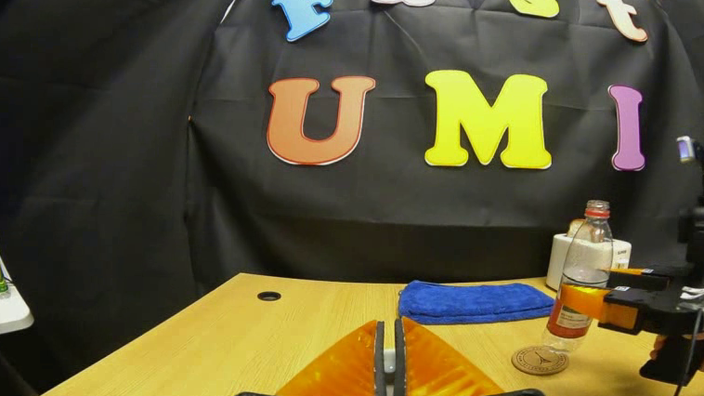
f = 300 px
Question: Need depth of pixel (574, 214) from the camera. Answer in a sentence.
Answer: Its depth is about 61.1 centimetres.

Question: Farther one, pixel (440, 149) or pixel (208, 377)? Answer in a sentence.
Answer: Pixel (440, 149) is deeper.

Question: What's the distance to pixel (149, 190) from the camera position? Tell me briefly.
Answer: About 66.0 centimetres.

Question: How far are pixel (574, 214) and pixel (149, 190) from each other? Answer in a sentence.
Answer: That's roughly 111.9 centimetres.

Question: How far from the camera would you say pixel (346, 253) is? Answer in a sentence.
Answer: I'd estimate 71.1 centimetres.

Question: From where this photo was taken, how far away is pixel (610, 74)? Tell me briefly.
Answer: Approximately 58.3 centimetres.

